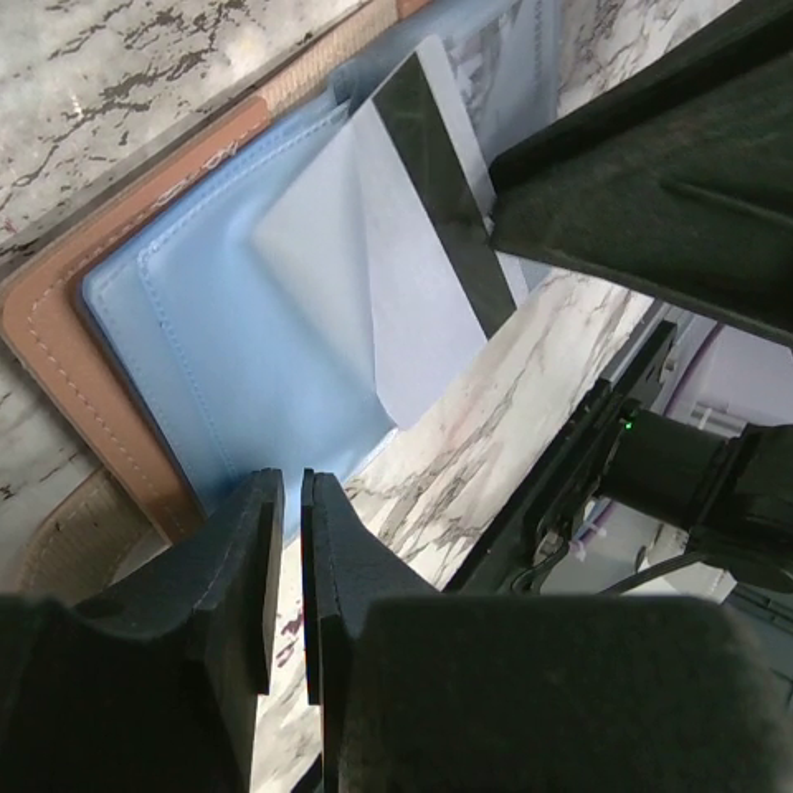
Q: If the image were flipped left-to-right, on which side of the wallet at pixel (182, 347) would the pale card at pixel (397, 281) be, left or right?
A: Left
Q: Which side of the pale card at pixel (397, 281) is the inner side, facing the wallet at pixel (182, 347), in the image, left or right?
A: Left
